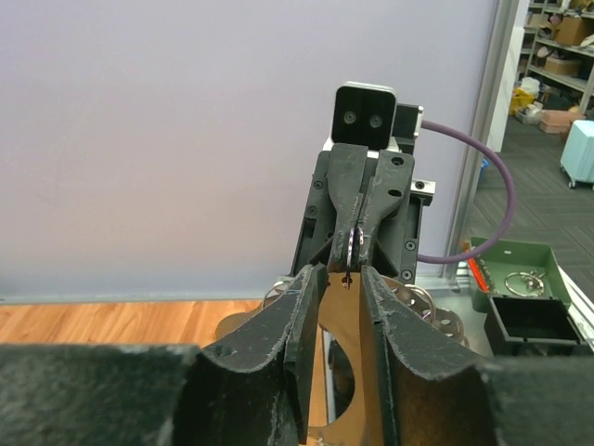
For this photo, is the spot at pixel (363, 296) or the spot at pixel (180, 72) closer to the camera? Return JSON.
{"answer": "spot at pixel (363, 296)"}
depth from camera for the spot at pixel (6, 52)
In inches, please. Return JSON.
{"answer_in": 27.1}
Depth-wise, the spot at pixel (539, 416) or the spot at pixel (448, 183): which comes first? Return JSON.
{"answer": "spot at pixel (539, 416)"}
Compute the depth of the spot at pixel (271, 31) in camera coordinates. In inches, please. Return JSON.
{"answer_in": 26.0}
Give me the depth of the spot at pixel (281, 125). In inches, please. Return JSON.
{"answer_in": 29.1}
The spot at pixel (6, 52) is how far from the spot at pixel (281, 125)? In inches, please. Return JSON.
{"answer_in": 17.5}
What's the distance between the spot at pixel (363, 296) and the spot at pixel (180, 72)? In inches, please. Return JSON.
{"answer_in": 26.2}
The spot at pixel (271, 31) and the spot at pixel (539, 416): distance? In inches, please. Return JSON.
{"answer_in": 28.0}
